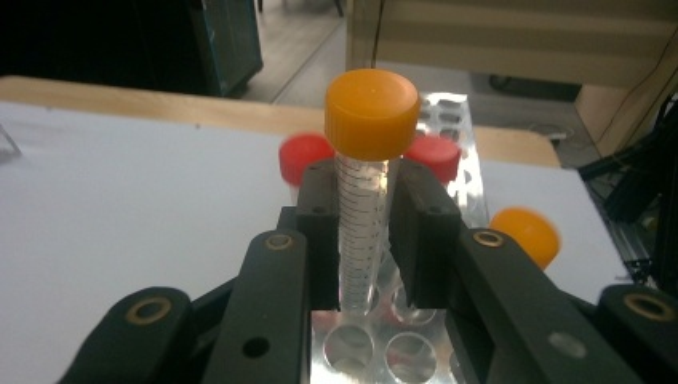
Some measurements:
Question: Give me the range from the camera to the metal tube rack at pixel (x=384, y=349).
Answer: 13.4 centimetres

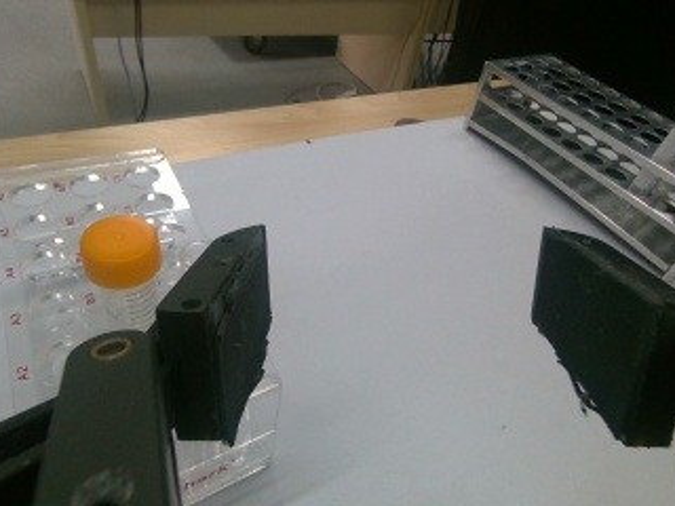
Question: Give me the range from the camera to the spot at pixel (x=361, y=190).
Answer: 37.3 centimetres

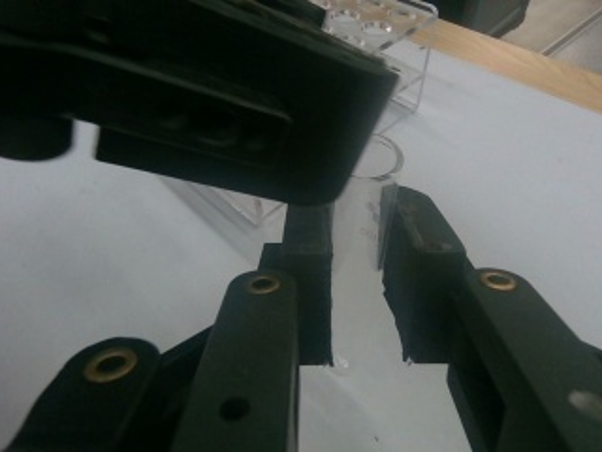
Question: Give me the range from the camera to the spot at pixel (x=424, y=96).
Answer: 31.0 centimetres

